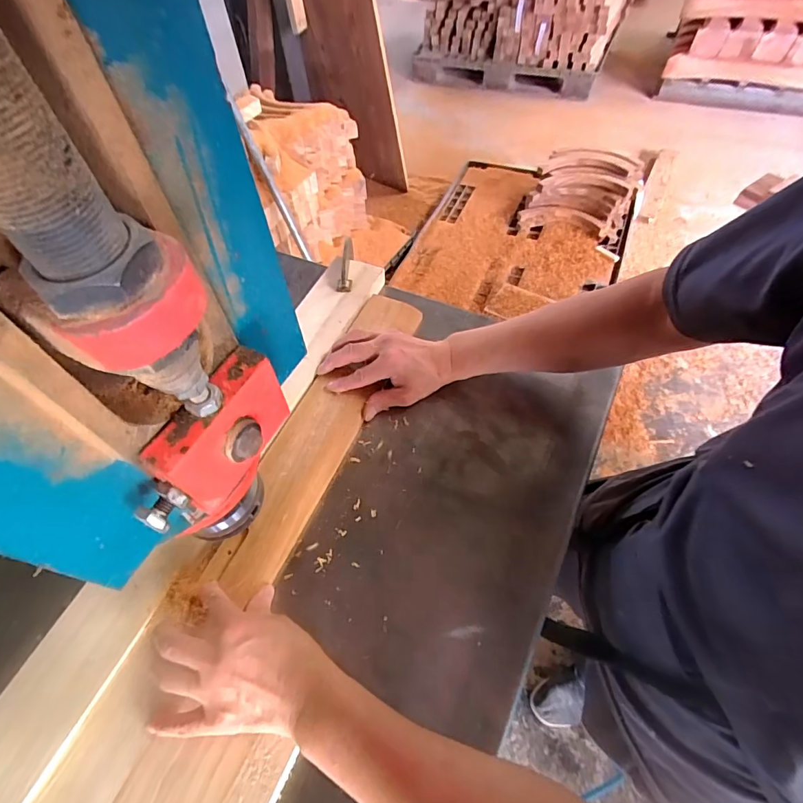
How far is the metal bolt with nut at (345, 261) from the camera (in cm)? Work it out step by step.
Opposite edges: (348, 237), (343, 292)
Real size ~ 8.2 cm
Size in the image = sqrt((348 - 343)**2 + (292 - 237)**2) = 55 px
Focal length ~ 430 px
Depth = focal length * real size / size in the image = 430 * 8.2 / 55 = 64.1 cm
